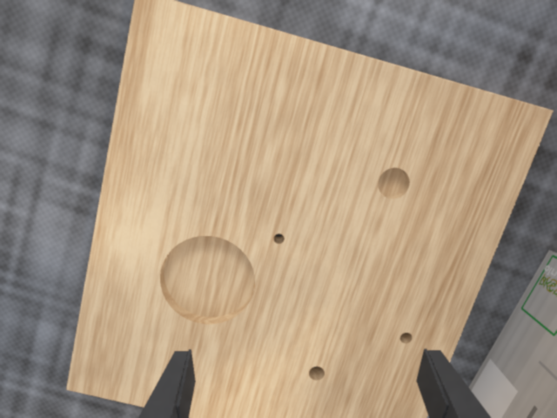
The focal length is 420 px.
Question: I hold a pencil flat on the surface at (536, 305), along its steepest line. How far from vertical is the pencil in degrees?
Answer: 0 degrees

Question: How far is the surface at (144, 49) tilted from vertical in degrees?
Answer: 90 degrees

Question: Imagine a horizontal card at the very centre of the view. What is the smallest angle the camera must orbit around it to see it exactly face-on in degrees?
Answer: 14 degrees

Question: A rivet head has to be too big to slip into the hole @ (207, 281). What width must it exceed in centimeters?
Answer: 4 cm

